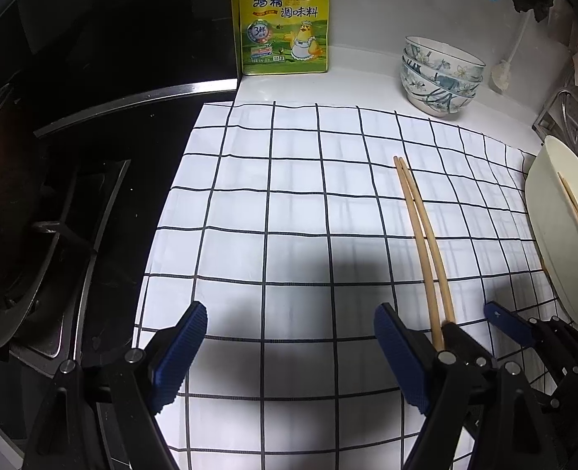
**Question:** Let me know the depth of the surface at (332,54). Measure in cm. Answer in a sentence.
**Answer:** Along the camera's viewing axis, the surface at (332,54) is 31.8 centimeters out.

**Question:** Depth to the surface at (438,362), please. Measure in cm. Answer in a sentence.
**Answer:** The picture puts the surface at (438,362) at a depth of 6.5 centimeters.

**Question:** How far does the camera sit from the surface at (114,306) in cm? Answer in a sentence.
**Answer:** The camera is separated from the surface at (114,306) by 15.9 centimeters.

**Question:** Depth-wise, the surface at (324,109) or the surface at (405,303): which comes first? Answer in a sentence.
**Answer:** Out of the surface at (324,109) and the surface at (405,303), closest to the camera is the surface at (405,303).

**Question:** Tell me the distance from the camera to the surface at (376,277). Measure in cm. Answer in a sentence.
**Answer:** The z-distance from the camera to the surface at (376,277) is 17.8 centimeters.

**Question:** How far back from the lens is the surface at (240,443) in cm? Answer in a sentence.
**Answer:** The depth of the surface at (240,443) is 11.8 centimeters.

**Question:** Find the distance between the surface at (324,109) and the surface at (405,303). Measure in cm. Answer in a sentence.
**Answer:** distance from the surface at (324,109) to the surface at (405,303) is roughly 20.9 centimeters

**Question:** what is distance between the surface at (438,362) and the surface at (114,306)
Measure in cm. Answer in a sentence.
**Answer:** The distance from the surface at (438,362) to the surface at (114,306) is 20.8 centimeters.

